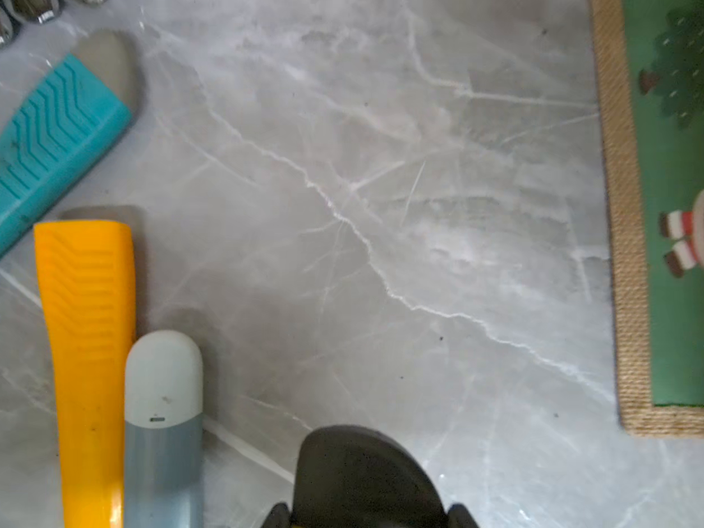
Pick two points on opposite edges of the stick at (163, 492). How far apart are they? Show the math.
Actual size ≈ 2.9 cm
Edge pixels: (124, 492), (203, 492)
Apparent size = 203 − 124 = 79 px
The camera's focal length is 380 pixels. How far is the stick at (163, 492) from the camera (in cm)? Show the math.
Distance from the camera = focal length × actual size / apparent size = 380 × 2.9 / 79 = 13.9 cm
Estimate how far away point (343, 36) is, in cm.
18.6
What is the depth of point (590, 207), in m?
0.192
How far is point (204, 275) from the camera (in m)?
0.167
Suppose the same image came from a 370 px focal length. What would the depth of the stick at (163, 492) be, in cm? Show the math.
Distance from the camera = focal length × actual size / apparent size = 370 × 2.9 / 79 = 13.6 cm
